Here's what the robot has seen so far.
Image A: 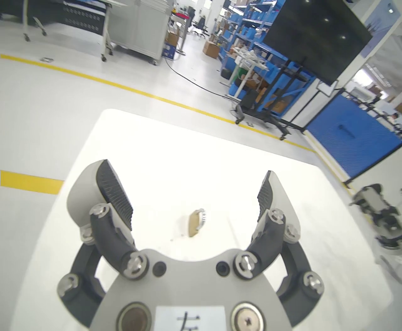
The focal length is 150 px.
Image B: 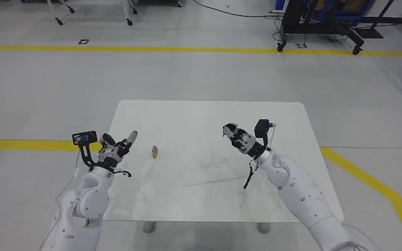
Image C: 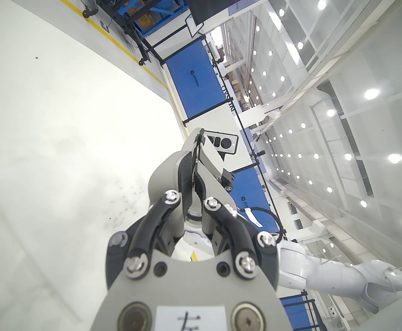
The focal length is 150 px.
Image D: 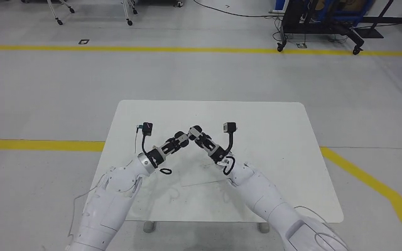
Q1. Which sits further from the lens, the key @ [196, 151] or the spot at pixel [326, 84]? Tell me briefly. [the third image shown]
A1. Looks like the spot at pixel [326, 84].

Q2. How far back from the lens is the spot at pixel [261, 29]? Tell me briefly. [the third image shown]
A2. Approximately 4.9 m.

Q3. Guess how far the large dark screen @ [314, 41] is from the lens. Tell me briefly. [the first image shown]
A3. 1.7 m.

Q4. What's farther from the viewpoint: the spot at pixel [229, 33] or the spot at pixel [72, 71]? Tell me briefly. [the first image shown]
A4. Farther: the spot at pixel [229, 33]

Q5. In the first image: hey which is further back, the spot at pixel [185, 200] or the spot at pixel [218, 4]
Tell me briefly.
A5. The spot at pixel [218, 4].

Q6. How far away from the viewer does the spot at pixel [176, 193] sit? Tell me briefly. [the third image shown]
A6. I'd say 0.1 m.

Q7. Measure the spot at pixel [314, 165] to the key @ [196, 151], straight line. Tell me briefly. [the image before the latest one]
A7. ~6.8 m

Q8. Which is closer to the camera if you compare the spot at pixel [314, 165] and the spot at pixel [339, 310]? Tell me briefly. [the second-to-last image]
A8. The spot at pixel [339, 310] is in front.

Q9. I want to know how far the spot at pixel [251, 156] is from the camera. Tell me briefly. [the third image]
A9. Depth: 3.1 m.

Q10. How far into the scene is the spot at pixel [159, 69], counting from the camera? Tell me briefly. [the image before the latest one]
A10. It's about 2.9 m away.

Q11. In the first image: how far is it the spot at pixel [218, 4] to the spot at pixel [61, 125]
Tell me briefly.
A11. Straight line: 7.0 m.

